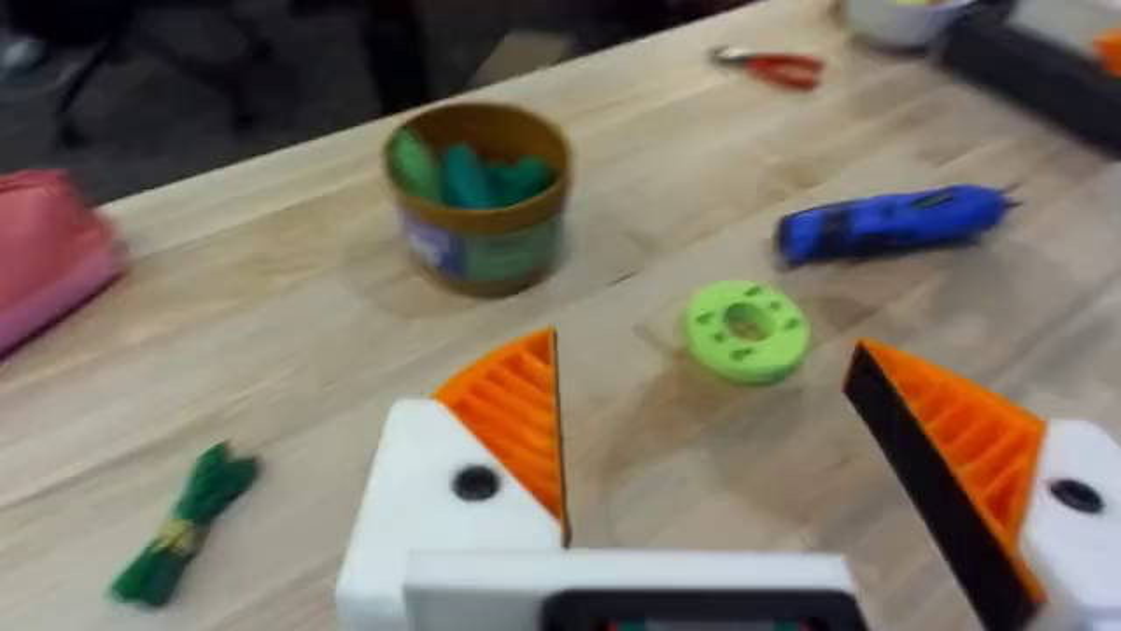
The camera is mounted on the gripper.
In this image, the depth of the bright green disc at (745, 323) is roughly 49 cm.
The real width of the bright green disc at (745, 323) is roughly 9 cm.
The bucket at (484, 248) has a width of 12 cm.
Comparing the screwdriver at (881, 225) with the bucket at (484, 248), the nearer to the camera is the bucket.
